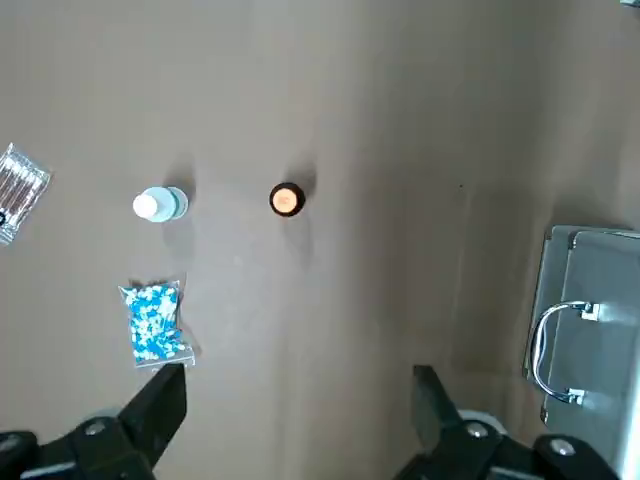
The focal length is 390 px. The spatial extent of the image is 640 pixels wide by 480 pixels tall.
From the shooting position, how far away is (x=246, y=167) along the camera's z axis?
21.94 inches

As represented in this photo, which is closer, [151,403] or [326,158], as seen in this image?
[151,403]

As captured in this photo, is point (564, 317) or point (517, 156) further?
point (517, 156)

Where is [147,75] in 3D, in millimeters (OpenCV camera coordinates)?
(-242, -237, 535)

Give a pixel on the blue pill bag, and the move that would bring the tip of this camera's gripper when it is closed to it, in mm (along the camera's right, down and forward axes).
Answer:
[155, 322], offset (-240, 64, 421)

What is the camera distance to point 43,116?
1.770 feet

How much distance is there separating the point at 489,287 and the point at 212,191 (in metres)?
0.440

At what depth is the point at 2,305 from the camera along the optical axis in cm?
57.7

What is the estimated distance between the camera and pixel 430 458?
7.9cm

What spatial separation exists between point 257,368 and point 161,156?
1.139 ft

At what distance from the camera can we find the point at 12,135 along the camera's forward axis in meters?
0.542

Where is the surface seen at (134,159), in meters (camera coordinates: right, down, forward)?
(-0.268, -0.123, 0.551)

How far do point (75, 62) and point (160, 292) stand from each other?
34.0cm

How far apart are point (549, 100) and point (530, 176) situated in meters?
0.110

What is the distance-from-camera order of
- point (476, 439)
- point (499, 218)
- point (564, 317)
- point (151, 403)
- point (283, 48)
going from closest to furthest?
point (476, 439) → point (151, 403) → point (564, 317) → point (283, 48) → point (499, 218)

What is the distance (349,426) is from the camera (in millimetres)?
620

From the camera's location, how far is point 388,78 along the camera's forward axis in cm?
54.4

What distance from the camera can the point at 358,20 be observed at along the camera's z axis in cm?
53.2
